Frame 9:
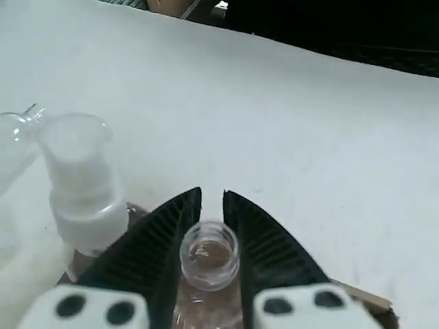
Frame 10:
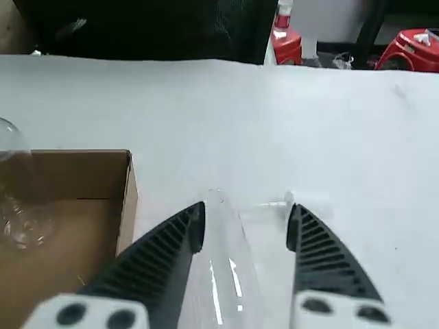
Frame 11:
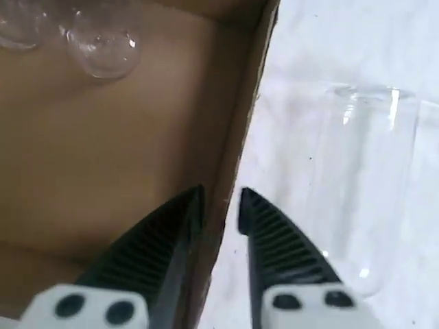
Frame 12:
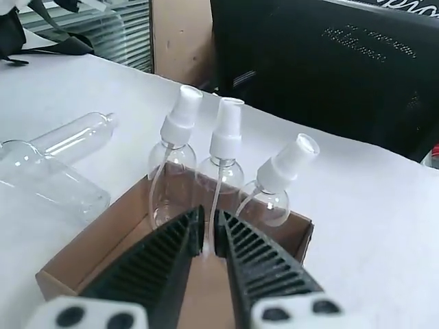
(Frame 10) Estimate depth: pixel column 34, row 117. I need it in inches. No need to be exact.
approx. 13in
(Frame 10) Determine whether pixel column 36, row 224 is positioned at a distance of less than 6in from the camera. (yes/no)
no
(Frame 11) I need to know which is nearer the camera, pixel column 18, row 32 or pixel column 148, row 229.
pixel column 148, row 229
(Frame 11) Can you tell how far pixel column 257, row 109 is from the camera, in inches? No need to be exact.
approx. 7in
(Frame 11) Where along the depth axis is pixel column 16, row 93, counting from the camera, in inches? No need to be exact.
approx. 7in
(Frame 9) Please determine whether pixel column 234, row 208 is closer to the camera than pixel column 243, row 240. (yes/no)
no
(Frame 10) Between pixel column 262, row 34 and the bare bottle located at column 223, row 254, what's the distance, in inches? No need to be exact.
approx. 17in
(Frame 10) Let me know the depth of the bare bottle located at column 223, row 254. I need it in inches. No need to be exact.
approx. 10in
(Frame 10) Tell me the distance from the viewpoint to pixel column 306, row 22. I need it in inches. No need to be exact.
approx. 75in
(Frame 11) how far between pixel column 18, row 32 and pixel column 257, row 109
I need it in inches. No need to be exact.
approx. 6in
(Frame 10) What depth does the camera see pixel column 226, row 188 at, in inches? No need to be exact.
approx. 11in
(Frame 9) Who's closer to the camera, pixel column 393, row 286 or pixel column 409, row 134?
pixel column 393, row 286
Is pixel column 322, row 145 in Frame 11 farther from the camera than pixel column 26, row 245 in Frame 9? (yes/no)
no
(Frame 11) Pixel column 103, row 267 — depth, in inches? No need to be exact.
approx. 3in
